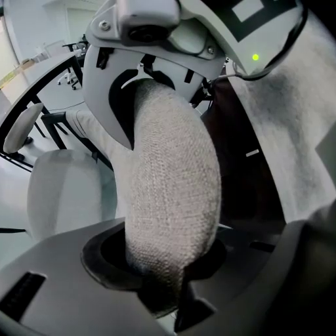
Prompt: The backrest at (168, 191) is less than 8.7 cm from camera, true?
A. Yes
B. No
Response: A

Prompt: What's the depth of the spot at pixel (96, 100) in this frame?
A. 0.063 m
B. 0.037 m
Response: A

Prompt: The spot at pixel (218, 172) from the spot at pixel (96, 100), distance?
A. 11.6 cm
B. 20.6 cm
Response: A

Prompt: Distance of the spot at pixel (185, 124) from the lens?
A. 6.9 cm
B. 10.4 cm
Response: A

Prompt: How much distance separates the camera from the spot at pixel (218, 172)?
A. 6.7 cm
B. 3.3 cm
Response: A

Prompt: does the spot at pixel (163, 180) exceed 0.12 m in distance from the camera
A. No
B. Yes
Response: A

